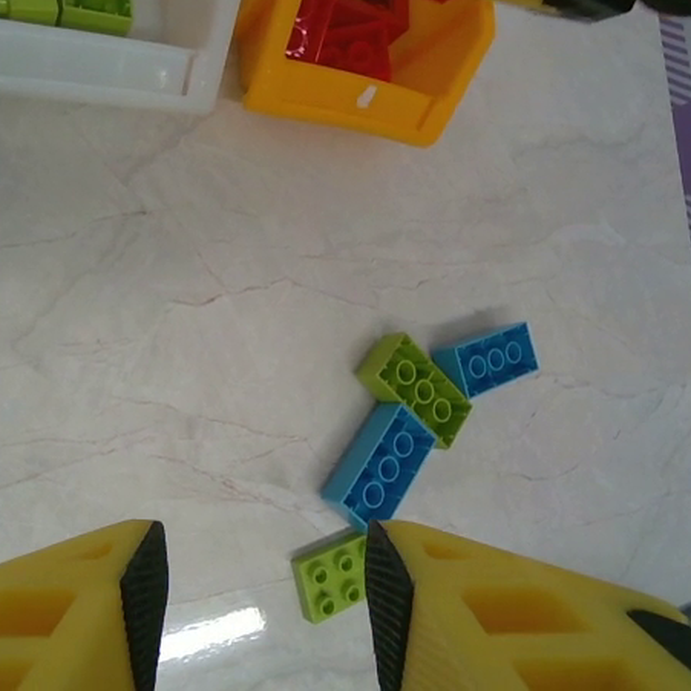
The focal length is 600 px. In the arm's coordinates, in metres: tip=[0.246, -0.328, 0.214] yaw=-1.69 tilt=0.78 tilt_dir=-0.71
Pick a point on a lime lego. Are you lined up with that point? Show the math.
Lime lego: at (330, 581)
Spot straight below the gripper: (48, 475)
Offset right in the picture ≈ 0.138 m
Offset up in the picture ≈ -0.057 m
Picture right, in the arm's axes = (cos(yaw), sin(yaw)) = (cos(-1.69), sin(-1.69)) = (-0.119, -0.993)
Picture up, in the arm's axes = (-sin(yaw), cos(yaw)) = (0.993, -0.119)
Move = offset right × picture right + offset up × picture up = 0.138 × (-0.119, -0.993) + (-0.057) × (0.993, -0.119) = (-0.073, -0.130) m
New position = tip + move = (0.246, -0.328) + (-0.073, -0.130) = (0.173, -0.458) m
Distance to move = √((-0.073)² + (-0.130)²) = 0.149 m
Lined up (within 0.02 m)? 0.149 ≥ 0.02, so no
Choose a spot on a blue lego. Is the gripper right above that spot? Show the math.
Blue lego: at (382, 465)
Spot straight below the gripper: (48, 475)
Offset right in the picture ≈ 0.166 m
Offset up in the picture ≈ 0.000 m
Picture right, in the arm's axes = (cos(yaw), sin(yaw)) = (cos(-1.69), sin(-1.69)) = (-0.119, -0.993)
Picture up, in the arm's axes = (-sin(yaw), cos(yaw)) = (0.993, -0.119)
Move = offset right × picture right + offset up × picture up = 0.166 × (-0.119, -0.993) + 0.000 × (0.993, -0.119) = (-0.020, -0.165) m
New position = tip + move = (0.246, -0.328) + (-0.020, -0.165) = (0.226, -0.493) m
Distance to move = √((-0.020)² + (-0.165)²) = 0.166 m
Lined up (within 0.02 m)? 0.166 ≥ 0.02, so no
